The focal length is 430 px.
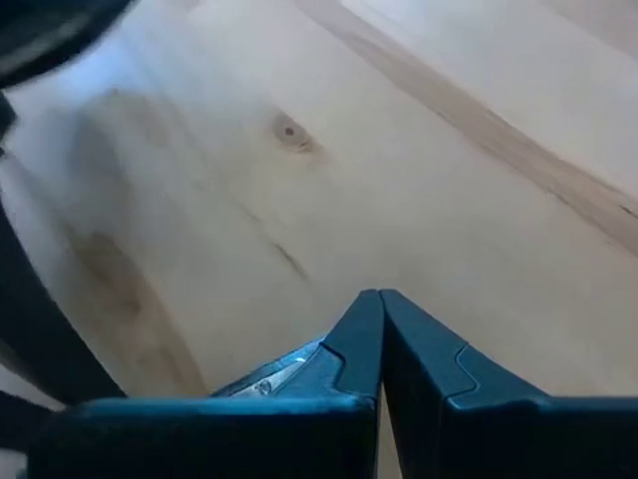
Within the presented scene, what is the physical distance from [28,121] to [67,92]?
1.6 centimetres

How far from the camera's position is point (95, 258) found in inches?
5.57

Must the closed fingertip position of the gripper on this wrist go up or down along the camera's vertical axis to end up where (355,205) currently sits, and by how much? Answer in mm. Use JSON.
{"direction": "up", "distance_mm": 28}

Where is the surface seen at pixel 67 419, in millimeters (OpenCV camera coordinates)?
(-21, 15, 37)

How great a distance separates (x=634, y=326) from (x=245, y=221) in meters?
0.113

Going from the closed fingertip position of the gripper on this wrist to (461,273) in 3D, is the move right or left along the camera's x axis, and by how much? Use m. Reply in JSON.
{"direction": "right", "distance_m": 0.021}

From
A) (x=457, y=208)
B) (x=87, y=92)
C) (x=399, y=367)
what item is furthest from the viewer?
(x=87, y=92)

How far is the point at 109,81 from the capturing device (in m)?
0.154

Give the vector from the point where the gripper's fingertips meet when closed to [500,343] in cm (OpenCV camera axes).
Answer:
(2.9, 1.0, 0.5)

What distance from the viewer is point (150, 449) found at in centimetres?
3.7

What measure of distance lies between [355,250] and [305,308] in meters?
0.023

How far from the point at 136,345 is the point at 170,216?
0.133ft

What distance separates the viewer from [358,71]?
145mm

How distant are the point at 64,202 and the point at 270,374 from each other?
0.288 feet

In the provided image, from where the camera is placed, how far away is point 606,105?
0.396 feet

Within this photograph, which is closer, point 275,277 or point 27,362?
point 27,362

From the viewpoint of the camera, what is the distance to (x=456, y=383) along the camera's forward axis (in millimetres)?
61

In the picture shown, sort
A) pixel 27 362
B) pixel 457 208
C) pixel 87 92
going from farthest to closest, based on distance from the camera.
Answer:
pixel 87 92, pixel 457 208, pixel 27 362

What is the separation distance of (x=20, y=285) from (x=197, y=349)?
0.152ft

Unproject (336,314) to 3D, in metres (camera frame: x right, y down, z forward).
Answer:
(0.005, 0.022, 0.126)

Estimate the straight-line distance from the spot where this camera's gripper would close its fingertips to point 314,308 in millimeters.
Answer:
29

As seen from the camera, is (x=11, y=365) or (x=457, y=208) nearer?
(x=11, y=365)

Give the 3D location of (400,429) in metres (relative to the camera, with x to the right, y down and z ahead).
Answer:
(0.016, 0.037, 0.084)

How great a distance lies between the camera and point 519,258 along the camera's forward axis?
0.388ft

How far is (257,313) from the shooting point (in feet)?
0.428

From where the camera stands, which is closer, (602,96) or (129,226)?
(602,96)

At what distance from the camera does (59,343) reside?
107mm
